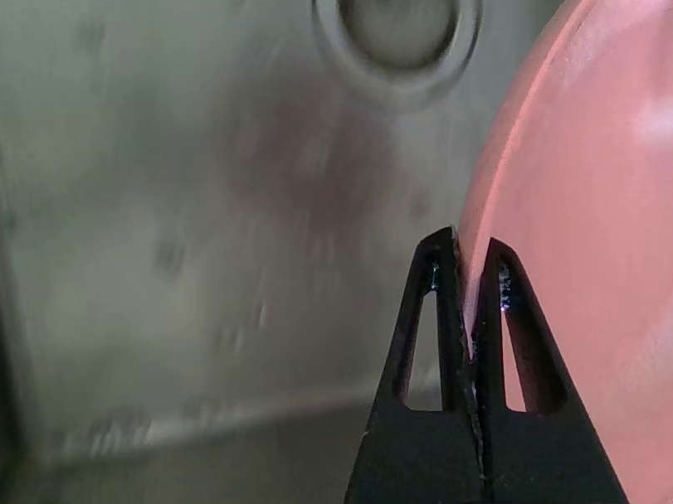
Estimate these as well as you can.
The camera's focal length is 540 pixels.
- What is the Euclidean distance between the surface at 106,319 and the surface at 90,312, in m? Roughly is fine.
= 0.01
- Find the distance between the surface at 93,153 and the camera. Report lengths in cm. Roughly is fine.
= 32
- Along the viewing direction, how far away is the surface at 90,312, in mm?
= 328
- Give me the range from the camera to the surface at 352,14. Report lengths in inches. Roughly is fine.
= 14
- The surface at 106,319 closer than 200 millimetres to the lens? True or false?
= False.
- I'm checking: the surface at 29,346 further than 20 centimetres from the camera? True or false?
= True.
